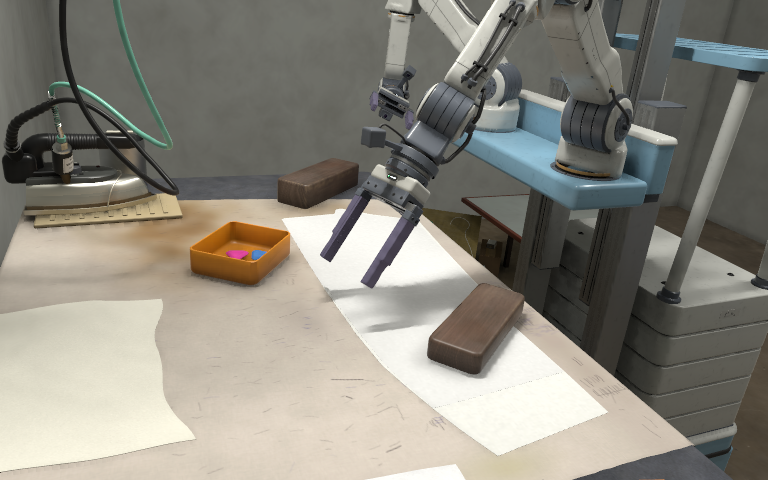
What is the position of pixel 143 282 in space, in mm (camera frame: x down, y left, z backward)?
(60, 342, -868)

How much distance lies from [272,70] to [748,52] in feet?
6.524

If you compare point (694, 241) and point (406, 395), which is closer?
point (406, 395)

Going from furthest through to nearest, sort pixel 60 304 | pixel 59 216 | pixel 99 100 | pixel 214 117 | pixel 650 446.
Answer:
pixel 214 117, pixel 59 216, pixel 99 100, pixel 60 304, pixel 650 446

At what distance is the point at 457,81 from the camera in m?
0.812

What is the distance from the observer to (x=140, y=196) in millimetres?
1120

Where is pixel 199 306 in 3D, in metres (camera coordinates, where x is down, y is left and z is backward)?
(0.089, 0.247, -0.819)

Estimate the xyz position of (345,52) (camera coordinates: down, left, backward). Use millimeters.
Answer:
(-884, 181, -2880)

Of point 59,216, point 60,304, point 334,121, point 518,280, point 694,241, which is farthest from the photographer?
point 334,121

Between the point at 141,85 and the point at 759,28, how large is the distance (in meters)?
3.795

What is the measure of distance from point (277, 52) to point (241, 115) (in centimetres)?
33.0

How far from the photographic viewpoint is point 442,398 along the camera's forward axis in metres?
0.676

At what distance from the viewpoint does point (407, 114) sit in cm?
146.9

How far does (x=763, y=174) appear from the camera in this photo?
138.28 inches

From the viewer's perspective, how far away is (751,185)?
3.586 m

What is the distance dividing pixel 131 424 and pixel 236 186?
75.1 centimetres

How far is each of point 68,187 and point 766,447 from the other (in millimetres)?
2040

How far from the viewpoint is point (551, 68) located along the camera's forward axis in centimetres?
332.6

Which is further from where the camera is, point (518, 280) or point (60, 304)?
point (518, 280)

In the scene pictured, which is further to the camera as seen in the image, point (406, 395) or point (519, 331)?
point (519, 331)

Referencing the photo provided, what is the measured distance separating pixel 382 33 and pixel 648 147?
6.556ft

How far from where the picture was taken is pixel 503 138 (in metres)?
1.388

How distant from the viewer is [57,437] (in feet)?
1.886
